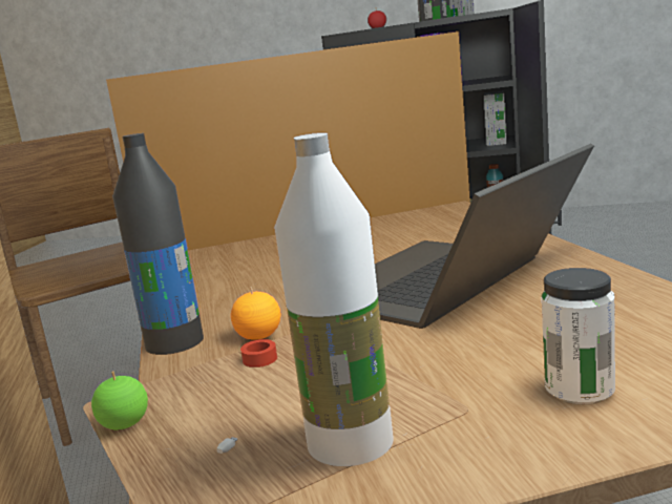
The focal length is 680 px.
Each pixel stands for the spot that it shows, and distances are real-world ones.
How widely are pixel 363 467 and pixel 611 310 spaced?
29.2cm

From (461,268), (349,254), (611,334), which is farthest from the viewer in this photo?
(461,268)

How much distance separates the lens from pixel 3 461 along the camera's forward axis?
1.205 m

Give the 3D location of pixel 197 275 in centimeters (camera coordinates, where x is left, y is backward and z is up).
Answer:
(27.3, -132.7, -4.7)

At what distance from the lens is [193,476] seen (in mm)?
661

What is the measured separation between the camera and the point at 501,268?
1.066 m

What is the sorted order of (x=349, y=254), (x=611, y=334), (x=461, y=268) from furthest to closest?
(x=461, y=268), (x=611, y=334), (x=349, y=254)

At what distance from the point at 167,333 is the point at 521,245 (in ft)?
1.834

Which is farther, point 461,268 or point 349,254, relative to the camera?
point 461,268

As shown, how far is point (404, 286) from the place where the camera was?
1086mm

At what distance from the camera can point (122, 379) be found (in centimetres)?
76.1

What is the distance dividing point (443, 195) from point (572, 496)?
111.9 centimetres

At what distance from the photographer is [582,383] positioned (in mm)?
699

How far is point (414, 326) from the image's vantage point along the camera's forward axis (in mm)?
952

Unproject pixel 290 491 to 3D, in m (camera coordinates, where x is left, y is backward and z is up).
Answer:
(0.042, -0.620, -0.220)

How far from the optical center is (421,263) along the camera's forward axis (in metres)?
1.195

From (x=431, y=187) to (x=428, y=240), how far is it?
1.132 ft

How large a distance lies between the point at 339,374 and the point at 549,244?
0.749 m

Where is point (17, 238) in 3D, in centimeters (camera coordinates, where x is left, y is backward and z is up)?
(102.1, -212.7, 4.2)

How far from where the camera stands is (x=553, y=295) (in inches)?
27.24

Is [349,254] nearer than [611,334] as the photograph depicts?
Yes

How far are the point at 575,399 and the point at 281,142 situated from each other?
98.1cm

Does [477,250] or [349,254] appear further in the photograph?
[477,250]
